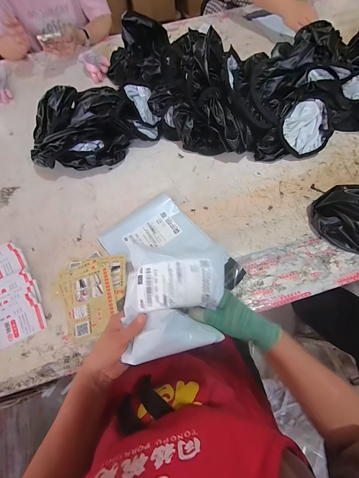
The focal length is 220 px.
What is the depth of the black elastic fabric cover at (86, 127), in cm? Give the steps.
Edge pixels: (33, 142), (130, 142)
Actual size ≈ 27.5 cm
Size in the image = 130 - 33 = 97 px
Depth = focal length × actual size / size in the image = 220 × 27.5 / 97 = 62.4 cm
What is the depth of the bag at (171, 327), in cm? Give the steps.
Edge pixels: (133, 242), (133, 365)
Actual size ≈ 20.4 cm
Size in the image = 365 - 242 = 123 px
Depth = focal length × actual size / size in the image = 220 × 20.4 / 123 = 36.5 cm
